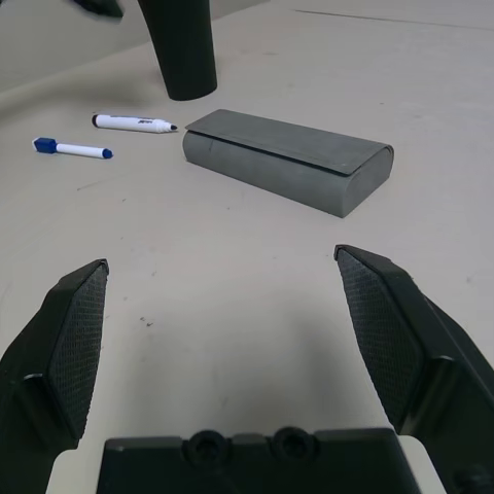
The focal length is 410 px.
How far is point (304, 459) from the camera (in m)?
0.060
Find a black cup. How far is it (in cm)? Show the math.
Position in the image: (179, 23)
Edge pixels: (155, 51), (212, 45)
Span in pixels = sqrt((212 - 155)^2 + (51 - 45)^2) = 57 px
Actual span: about 5.6 cm
Depth = focal length * actual span / span in pixels = 410 * 5.6 / 57 = 40.3 cm
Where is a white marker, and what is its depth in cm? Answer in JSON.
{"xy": [140, 124], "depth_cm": 38.3}
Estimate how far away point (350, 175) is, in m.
0.221
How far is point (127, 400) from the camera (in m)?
0.179
